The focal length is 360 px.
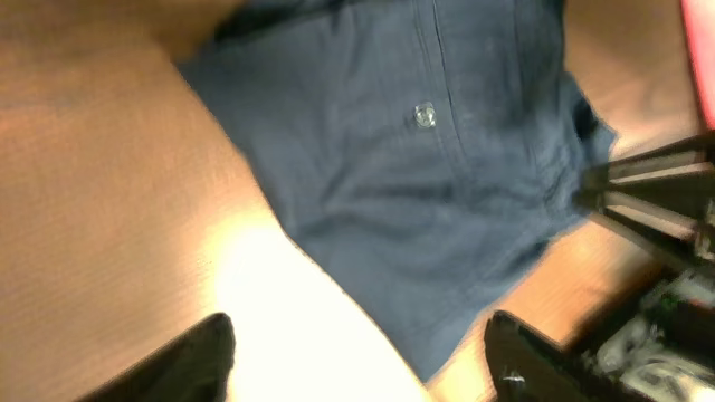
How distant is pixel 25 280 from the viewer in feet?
0.646

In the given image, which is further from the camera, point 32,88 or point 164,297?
point 164,297

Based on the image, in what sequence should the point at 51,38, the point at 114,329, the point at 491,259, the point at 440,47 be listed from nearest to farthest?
the point at 51,38 → the point at 114,329 → the point at 440,47 → the point at 491,259

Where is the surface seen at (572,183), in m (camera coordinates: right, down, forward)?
(0.203, -0.017, 0.345)

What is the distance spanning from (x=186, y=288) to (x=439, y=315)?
20.0 cm

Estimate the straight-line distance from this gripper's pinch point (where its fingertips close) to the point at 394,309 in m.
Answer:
0.206

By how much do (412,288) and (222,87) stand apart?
0.667 ft

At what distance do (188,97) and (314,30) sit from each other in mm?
90

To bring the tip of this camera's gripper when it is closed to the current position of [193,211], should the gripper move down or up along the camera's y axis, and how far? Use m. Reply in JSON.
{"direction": "up", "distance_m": 0.028}

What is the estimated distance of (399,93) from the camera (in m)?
0.266

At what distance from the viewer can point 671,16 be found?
36.9cm

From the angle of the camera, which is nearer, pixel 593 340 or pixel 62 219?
pixel 62 219

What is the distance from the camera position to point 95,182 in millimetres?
203

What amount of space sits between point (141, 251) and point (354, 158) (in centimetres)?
14.8

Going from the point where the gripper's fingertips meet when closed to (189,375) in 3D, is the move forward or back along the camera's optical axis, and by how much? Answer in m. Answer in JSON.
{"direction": "back", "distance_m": 0.024}

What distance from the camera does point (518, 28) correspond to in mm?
296

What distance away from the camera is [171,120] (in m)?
0.213

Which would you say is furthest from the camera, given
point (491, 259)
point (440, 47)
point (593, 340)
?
point (593, 340)

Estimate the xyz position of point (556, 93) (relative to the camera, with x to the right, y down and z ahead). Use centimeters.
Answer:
(17.6, -9.7, 32.2)

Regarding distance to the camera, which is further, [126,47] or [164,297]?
[164,297]

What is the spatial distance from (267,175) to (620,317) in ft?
1.290

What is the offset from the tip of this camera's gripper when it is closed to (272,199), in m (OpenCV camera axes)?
(-0.058, -0.035, 0.147)

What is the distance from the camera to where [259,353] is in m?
0.254

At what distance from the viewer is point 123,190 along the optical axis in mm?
208

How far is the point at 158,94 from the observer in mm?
208

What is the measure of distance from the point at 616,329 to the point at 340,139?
1.155 feet

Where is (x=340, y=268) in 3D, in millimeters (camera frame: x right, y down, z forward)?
(-15, 49, 268)
